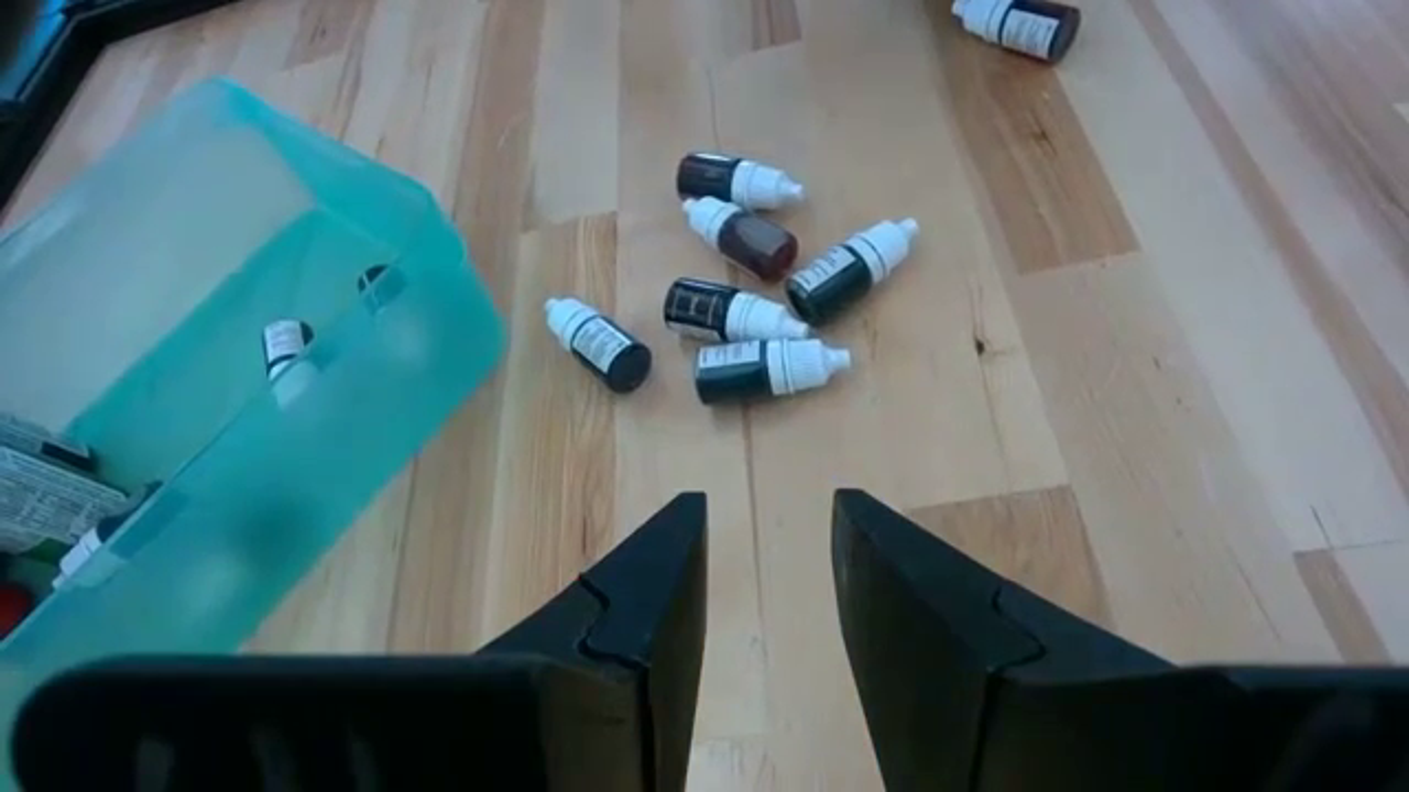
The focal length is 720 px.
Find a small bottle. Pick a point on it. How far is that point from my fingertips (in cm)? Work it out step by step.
Where the fingertips would meet: pixel (775, 527), depth ~ 11.0 cm
Small bottle: pixel (833, 282), depth ~ 22.9 cm
Ahead = object depth - fingertip depth = 22.9 - 11.0 = 11.9 cm
Right of the fingertips ~ 3.0 cm
Down from the fingertips ~ -5.7 cm
Total distance = sqrt(ahead**2 + right**2 + down**2) = sqrt(11.9**2 + 3.0**2 + (-5.7)**2) = 13.5 cm
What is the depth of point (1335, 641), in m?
0.164
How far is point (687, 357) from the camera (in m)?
0.249
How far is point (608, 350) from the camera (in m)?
0.237
